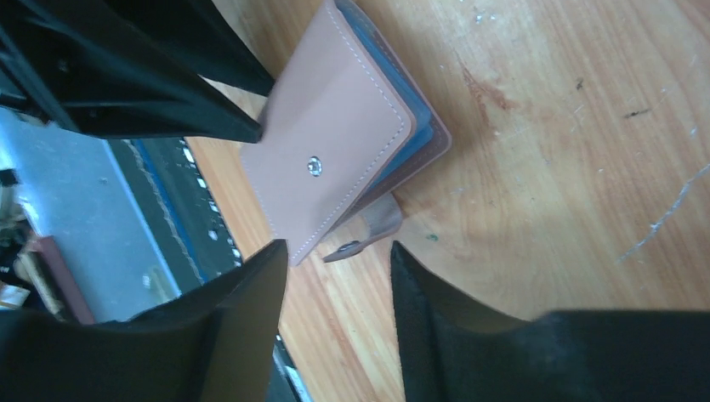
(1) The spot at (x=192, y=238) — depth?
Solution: 30.3 cm
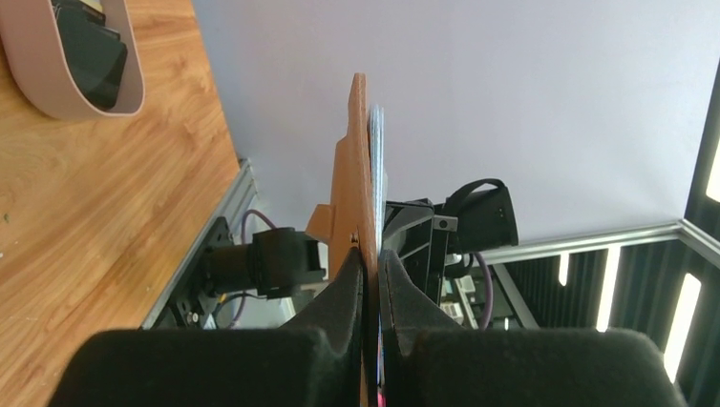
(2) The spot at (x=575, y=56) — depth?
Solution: 72.8 cm
